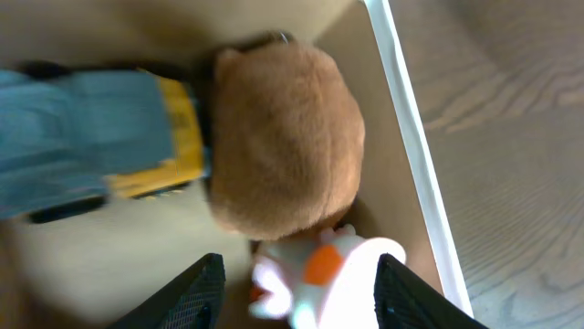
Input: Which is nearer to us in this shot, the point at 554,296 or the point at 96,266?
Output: Going with the point at 96,266.
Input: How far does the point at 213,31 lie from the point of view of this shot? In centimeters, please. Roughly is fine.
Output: I'd say 20 centimeters.
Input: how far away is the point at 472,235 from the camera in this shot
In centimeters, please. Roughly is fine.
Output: I'd estimate 29 centimeters.
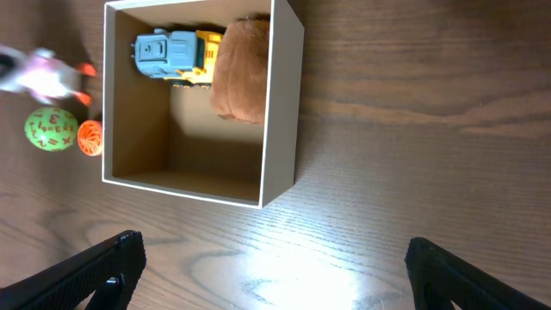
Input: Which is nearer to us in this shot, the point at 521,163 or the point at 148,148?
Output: Going with the point at 521,163.
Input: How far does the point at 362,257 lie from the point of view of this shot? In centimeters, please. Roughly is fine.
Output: I'd say 32 centimeters.
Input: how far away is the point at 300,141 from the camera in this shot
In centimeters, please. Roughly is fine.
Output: I'd estimate 33 centimeters.
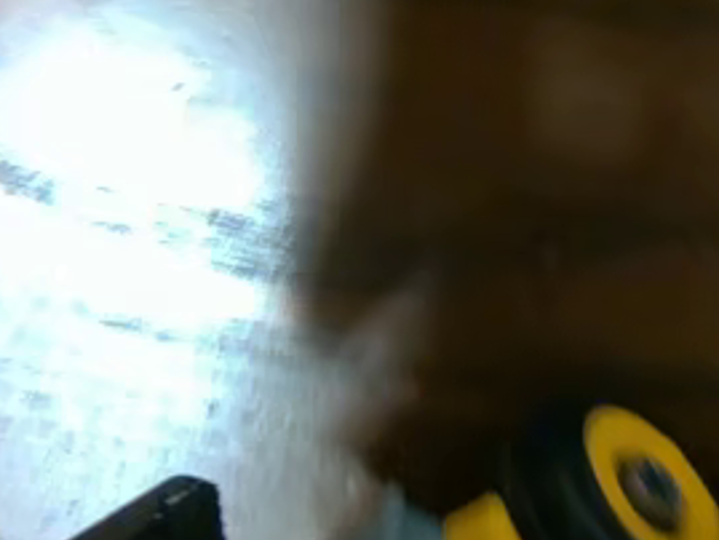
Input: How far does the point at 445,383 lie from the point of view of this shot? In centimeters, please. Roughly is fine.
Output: I'd say 12 centimeters.
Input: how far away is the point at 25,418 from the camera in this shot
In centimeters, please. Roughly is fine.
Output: I'd estimate 13 centimeters.
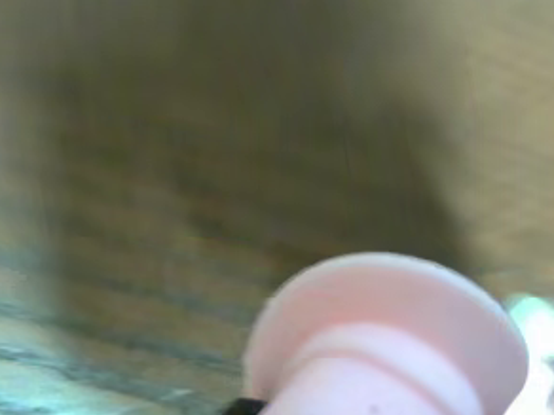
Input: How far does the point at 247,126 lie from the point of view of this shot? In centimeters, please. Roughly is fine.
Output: I'd say 16 centimeters.
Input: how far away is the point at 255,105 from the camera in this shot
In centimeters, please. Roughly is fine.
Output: I'd estimate 16 centimeters.
